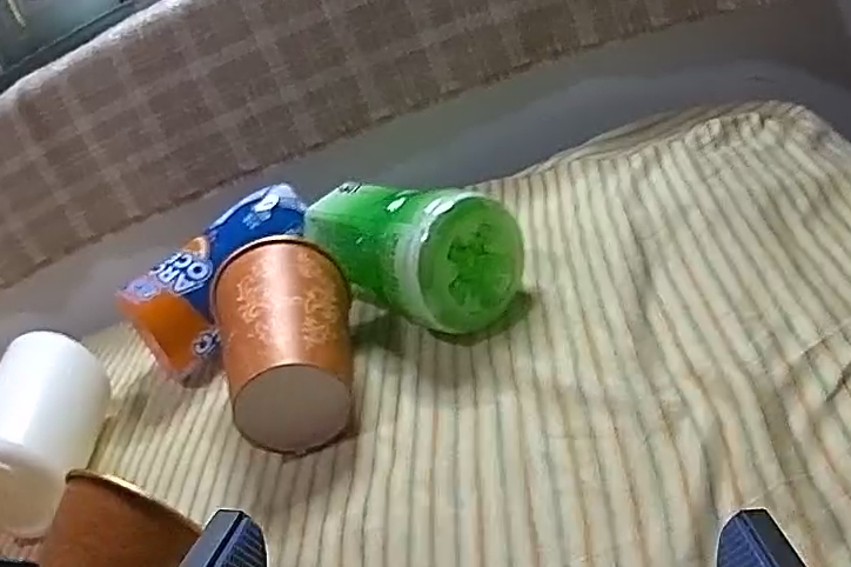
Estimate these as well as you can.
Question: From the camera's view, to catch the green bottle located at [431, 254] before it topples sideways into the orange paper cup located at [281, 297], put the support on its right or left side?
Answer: left

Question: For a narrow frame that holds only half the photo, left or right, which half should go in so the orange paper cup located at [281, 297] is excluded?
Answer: right

